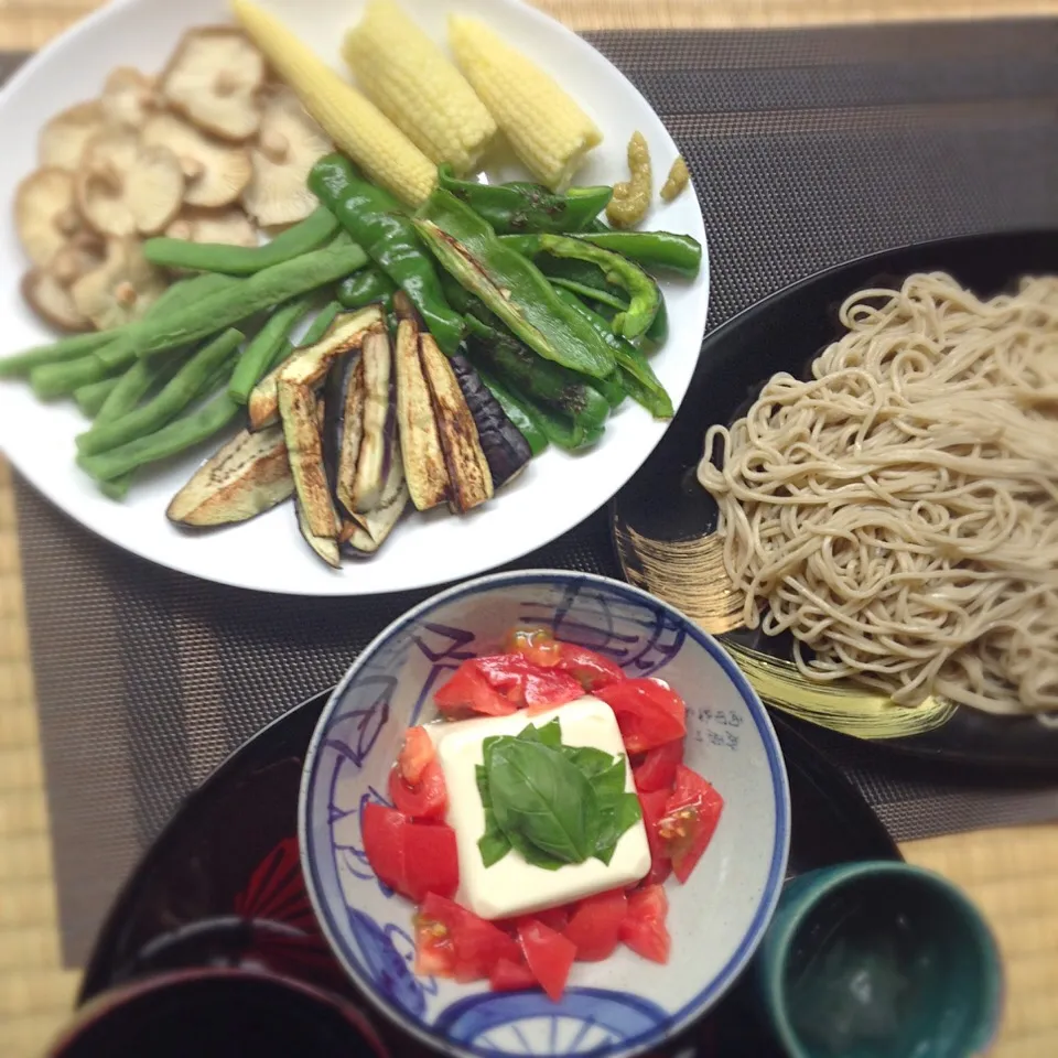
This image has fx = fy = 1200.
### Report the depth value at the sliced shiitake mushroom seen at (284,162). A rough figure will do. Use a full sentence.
In this image, the depth of the sliced shiitake mushroom seen at (284,162) is roughly 42 cm.

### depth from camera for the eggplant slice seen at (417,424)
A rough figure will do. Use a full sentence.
The range from the camera to the eggplant slice seen at (417,424) is 41 cm.

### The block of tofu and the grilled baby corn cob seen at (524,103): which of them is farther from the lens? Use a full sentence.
As for the block of tofu and the grilled baby corn cob seen at (524,103), the farther away is the grilled baby corn cob.

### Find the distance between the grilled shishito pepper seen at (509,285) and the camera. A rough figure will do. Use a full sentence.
Relative to the camera, the grilled shishito pepper seen at (509,285) sits at a depth of 42 cm.

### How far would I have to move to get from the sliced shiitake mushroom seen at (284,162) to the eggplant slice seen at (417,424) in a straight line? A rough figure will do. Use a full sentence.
The real-world distance between the sliced shiitake mushroom seen at (284,162) and the eggplant slice seen at (417,424) is approximately 11 cm.

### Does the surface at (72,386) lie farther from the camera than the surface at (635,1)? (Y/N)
N

